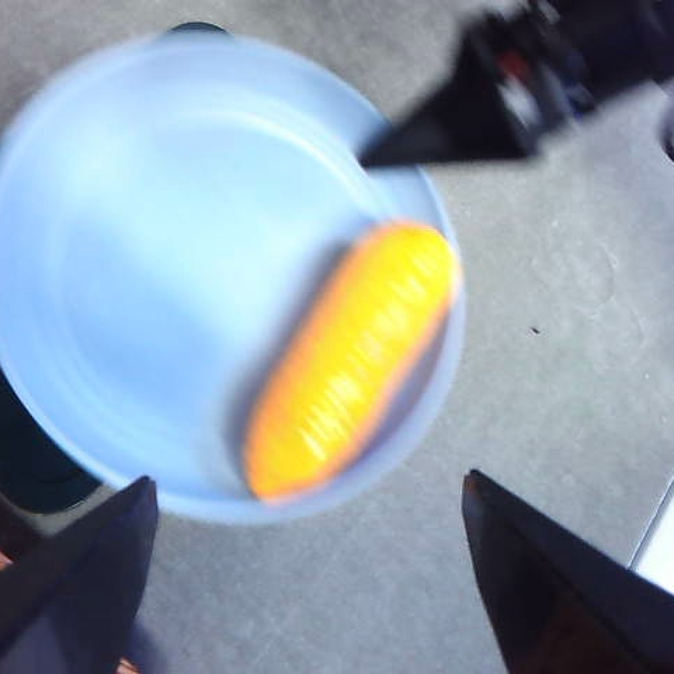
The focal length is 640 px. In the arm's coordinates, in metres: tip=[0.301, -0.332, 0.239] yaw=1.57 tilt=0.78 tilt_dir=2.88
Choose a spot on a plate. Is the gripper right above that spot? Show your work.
Plate: at (176, 195)
Going straight down, the gripper lands at: (208, 558)
Offset right in the picture ~ -0.031 m
Offset up in the picture ~ 0.145 m
Picture right, in the arm's axes = (cos(yaw), sin(yaw)) = (cos(1.57), sin(1.57)) = (0.001, 1.000)
Picture up, in the arm's axes = (-sin(yaw), cos(yaw)) = (-1.000, 0.001)
Move = offset right * picture right + offset up * picture up = -0.031 * (0.001, 1.000) + 0.145 * (-1.000, 0.001) = (-0.145, -0.031) m
Target = tip + move = (0.301, -0.332) + (-0.145, -0.031) = (0.156, -0.363) m
Distance to move = sqrt((-0.145)**2 + (-0.031)**2) = 0.148 m
Lined up (within 0.02 m)? 0.148 >= 0.02, so no
